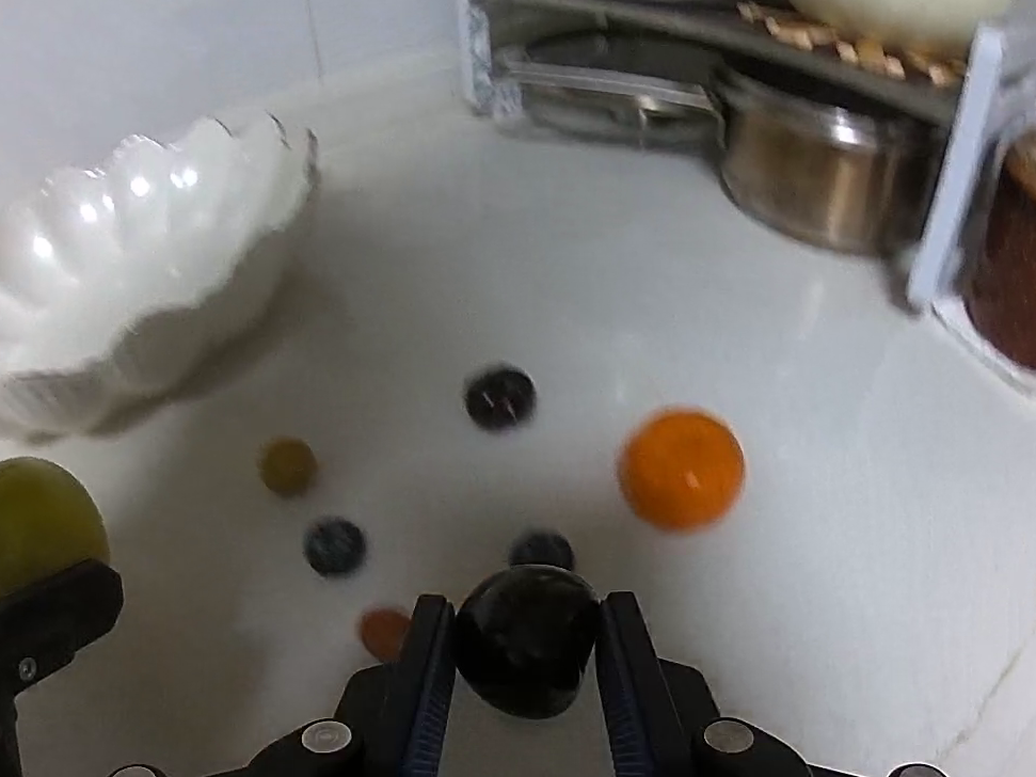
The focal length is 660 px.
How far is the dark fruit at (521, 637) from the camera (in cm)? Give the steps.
Actual span ≈ 2.8 cm
Edges: (498, 708), (545, 566)
Span in pixels = √((545 − 498)² + (708 − 566)²) = 150 px
Depth = focal length × actual span ÷ span in pixels = 660 × 2.8 ÷ 150 = 12.3 cm
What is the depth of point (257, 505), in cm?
25.3
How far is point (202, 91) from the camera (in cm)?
42.4
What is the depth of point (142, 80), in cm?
38.9
